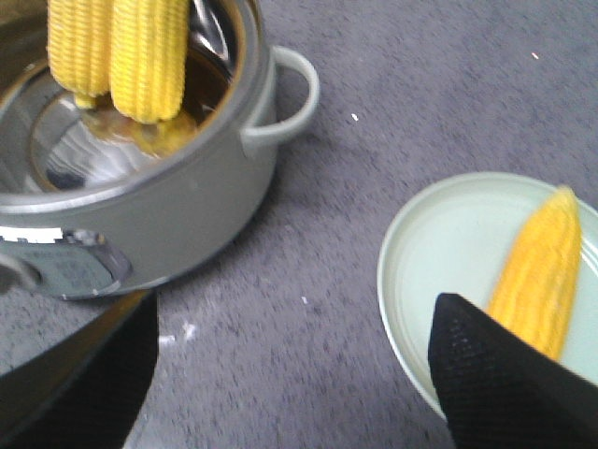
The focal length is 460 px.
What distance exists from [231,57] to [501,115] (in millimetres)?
260

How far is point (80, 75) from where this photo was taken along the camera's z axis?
0.323 meters

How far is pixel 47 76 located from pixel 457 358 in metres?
0.378

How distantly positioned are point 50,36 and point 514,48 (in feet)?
1.402

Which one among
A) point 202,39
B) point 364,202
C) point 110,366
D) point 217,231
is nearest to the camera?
point 110,366

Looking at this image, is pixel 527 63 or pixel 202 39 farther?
pixel 527 63

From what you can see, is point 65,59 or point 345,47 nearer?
point 65,59

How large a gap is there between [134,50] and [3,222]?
0.140 m

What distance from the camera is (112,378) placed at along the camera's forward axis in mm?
90

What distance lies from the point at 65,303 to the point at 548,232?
1.129ft

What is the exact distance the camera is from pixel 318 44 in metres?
0.477

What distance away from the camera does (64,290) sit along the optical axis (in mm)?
280

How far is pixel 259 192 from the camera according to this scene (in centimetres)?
33.2

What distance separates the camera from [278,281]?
351 millimetres

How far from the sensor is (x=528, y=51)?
1.574ft

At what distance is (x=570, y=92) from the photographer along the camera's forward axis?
0.453 meters

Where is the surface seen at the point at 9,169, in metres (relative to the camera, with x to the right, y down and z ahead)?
(-0.215, -0.030, 0.345)

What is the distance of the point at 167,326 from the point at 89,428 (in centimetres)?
26.2

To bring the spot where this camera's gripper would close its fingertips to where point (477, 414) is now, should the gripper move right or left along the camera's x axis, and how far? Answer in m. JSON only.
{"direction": "right", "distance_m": 0.036}

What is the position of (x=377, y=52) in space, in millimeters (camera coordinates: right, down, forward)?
(79, -160, 474)

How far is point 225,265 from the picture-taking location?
1.166 feet

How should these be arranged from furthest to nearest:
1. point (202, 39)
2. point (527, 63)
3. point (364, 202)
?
point (527, 63) → point (364, 202) → point (202, 39)

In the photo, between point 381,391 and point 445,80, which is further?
point 445,80

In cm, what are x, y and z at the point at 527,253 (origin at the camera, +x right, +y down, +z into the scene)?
(15.3, 3.0, 31.3)

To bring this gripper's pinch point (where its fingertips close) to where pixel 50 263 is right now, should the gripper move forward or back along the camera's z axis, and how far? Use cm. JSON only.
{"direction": "forward", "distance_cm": 13.3}

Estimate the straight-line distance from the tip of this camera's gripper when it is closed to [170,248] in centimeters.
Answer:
18.3

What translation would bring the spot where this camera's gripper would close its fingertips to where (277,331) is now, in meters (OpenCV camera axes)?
(-0.016, 0.057, 0.212)
